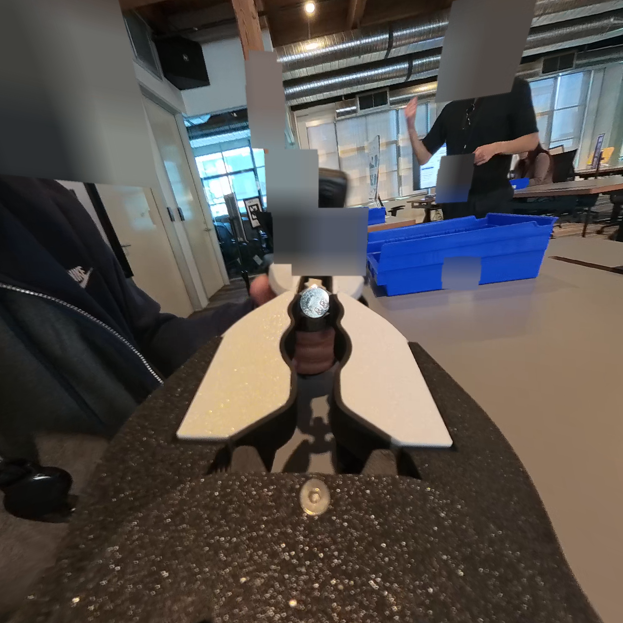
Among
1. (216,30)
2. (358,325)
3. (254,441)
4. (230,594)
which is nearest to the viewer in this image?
(230,594)

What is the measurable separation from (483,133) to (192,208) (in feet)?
10.655

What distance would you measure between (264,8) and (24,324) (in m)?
4.796

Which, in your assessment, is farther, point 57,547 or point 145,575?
point 57,547

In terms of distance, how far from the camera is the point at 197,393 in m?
0.074

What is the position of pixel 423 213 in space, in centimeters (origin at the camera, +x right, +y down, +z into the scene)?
(210.1, -184.2, 495.4)

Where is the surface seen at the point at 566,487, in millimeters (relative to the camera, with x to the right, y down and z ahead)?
(155, 107, 160)

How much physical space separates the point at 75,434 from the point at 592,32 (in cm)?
684.9

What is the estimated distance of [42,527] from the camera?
184mm

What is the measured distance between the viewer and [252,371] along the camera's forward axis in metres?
0.081

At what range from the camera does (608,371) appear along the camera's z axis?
23.9 cm

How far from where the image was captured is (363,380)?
80mm

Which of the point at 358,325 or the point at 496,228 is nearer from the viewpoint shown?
the point at 358,325

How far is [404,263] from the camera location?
471 millimetres

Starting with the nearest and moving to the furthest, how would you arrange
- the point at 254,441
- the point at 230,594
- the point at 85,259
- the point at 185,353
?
the point at 230,594 → the point at 254,441 → the point at 85,259 → the point at 185,353

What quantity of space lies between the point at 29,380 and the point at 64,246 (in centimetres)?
13.7

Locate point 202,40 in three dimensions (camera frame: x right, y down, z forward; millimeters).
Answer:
(-1326, -3317, 3241)

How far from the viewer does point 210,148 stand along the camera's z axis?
4567 mm

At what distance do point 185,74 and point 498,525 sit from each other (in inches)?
177.50

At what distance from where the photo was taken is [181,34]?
313.7cm

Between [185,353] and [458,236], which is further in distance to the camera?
[458,236]

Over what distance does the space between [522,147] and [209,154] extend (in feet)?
15.392

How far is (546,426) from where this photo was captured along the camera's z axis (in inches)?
7.87
